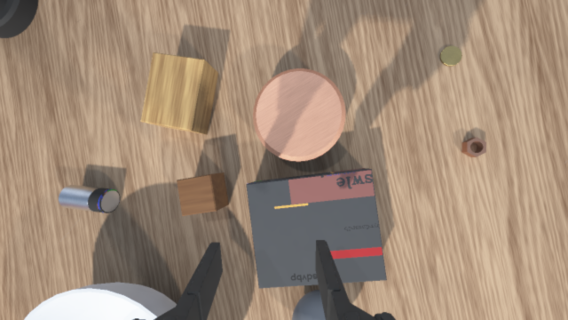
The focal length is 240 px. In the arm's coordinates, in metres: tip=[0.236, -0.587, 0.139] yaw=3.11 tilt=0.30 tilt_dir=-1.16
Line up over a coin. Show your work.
Coin: at (451, 56)
Where the gripper would land: (279, 233)
Gap right in the picture: about 0.166 m
Gap up in the picture: about 0.163 m
Picture right, in the arm's axes = (cos(yaw), sin(yaw)) = (cos(3.11), sin(3.11)) = (-1.000, 0.032)
Picture up, in the arm's axes = (-sin(yaw), cos(yaw)) = (-0.032, -1.000)
Move = gap right * picture right + gap up * picture up = 0.166 * (-1.000, 0.032) + 0.163 * (-0.032, -1.000) = (-0.171, -0.158) m
Goal = tip + move = (0.236, -0.587) + (-0.171, -0.158) = (0.065, -0.745) m
Distance to move = sqrt((-0.171)^2 + (-0.158)^2) = 0.233 m
Already lined up (within 0.02 m)? 0.233 >= 0.02, so no
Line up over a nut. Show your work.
Nut: at (479, 147)
Where the gripper would land: (279, 233)
Gap right in the picture: about 0.188 m
Gap up in the picture: about 0.075 m
Picture right, in the arm's axes = (cos(yaw), sin(yaw)) = (cos(3.11), sin(3.11)) = (-1.000, 0.032)
Picture up, in the arm's axes = (-sin(yaw), cos(yaw)) = (-0.032, -1.000)
Move = gap right * picture right + gap up * picture up = 0.188 * (-1.000, 0.032) + 0.075 * (-0.032, -1.000) = (-0.190, -0.069) m
Goal = tip + move = (0.236, -0.587) + (-0.190, -0.069) = (0.046, -0.656) m
Distance to move = sqrt((-0.190)^2 + (-0.069)^2) = 0.202 m
Already lined up (within 0.02 m)? 0.202 >= 0.02, so no
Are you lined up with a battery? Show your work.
Battery: at (90, 198)
Where the gripper would land: (279, 233)
Gap right in the picture: about -0.201 m
Gap up in the picture: about 0.030 m
Picture right, in the arm's axes = (cos(yaw), sin(yaw)) = (cos(3.11), sin(3.11)) = (-1.000, 0.032)
Picture up, in the arm's axes = (-sin(yaw), cos(yaw)) = (-0.032, -1.000)
Move = gap right * picture right + gap up * picture up = -0.201 * (-1.000, 0.032) + 0.030 * (-0.032, -1.000) = (0.200, -0.036) m
Goal = tip + move = (0.236, -0.587) + (0.200, -0.036) = (0.436, -0.623) m
Distance to move = sqrt(0.200^2 + (-0.036)^2) = 0.203 m
Lined up (within 0.02 m)? 0.203 >= 0.02, so no
